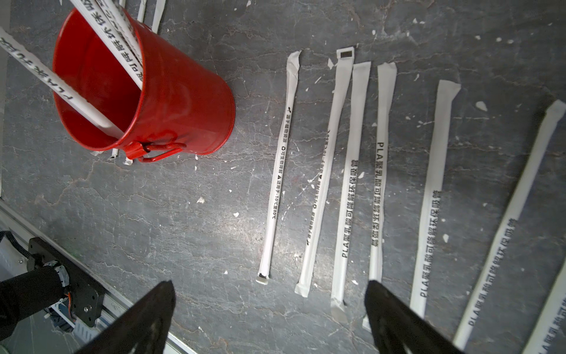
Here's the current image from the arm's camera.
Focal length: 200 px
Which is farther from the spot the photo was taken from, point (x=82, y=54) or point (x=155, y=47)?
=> Point (x=82, y=54).
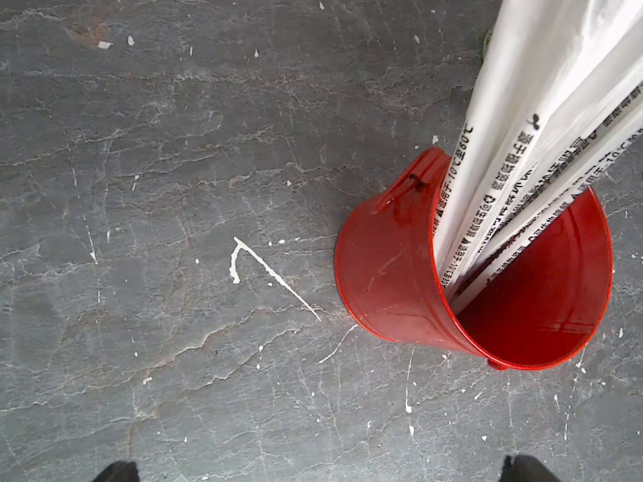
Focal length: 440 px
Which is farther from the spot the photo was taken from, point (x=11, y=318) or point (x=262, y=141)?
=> Point (x=262, y=141).
